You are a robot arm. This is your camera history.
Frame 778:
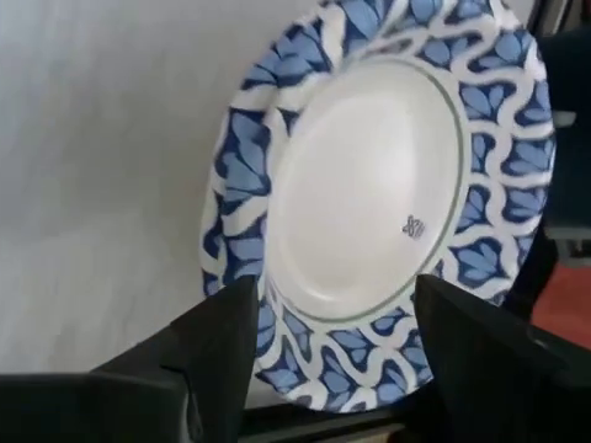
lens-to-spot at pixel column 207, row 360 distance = 6.6cm.
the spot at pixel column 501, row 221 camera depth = 19.5cm.
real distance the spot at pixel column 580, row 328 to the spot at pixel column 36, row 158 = 142.2cm.
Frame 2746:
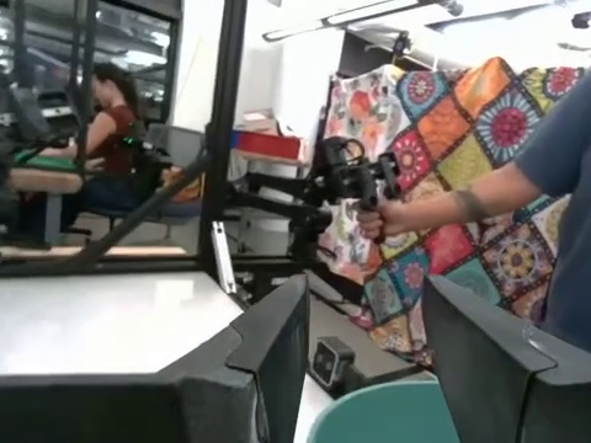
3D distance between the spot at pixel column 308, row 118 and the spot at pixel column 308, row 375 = 391.5cm.
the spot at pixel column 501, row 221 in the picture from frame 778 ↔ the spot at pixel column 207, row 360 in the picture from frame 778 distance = 17.6cm.
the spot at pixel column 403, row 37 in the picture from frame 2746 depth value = 432.5cm.
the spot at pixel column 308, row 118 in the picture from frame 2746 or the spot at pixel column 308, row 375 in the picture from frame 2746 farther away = The spot at pixel column 308, row 118 in the picture from frame 2746.
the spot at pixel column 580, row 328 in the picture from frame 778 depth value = 115.5cm.
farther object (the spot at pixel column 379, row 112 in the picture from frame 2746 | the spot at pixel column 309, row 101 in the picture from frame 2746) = The spot at pixel column 309, row 101 in the picture from frame 2746.
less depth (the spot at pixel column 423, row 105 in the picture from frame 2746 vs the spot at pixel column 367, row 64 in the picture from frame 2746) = The spot at pixel column 423, row 105 in the picture from frame 2746.
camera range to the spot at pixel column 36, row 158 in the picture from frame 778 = 14.1cm.
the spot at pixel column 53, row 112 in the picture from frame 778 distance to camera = 14.1cm.
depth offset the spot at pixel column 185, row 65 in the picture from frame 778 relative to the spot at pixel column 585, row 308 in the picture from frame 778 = -100.6cm.
